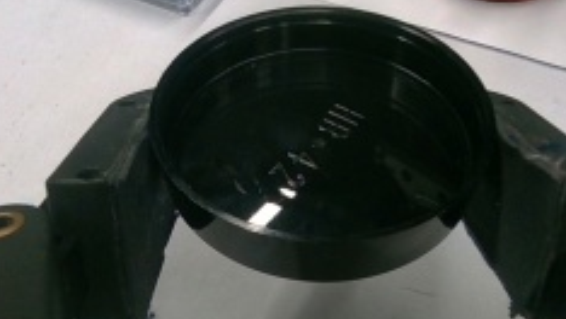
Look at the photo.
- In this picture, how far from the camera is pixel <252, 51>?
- ~9.3 centimetres
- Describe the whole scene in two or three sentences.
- A glossy, round black cap-like object with raised markings inside it sits between two dark gripper jaws. Below and behind it is a white surface. Parts of a clear object and a reddish object show at the top edge of the photo.
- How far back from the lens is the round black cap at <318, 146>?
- ~8.8 centimetres
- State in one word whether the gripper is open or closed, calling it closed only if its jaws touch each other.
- Open
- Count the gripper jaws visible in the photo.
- Two jaws
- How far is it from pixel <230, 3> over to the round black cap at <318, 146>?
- ~11.9 centimetres
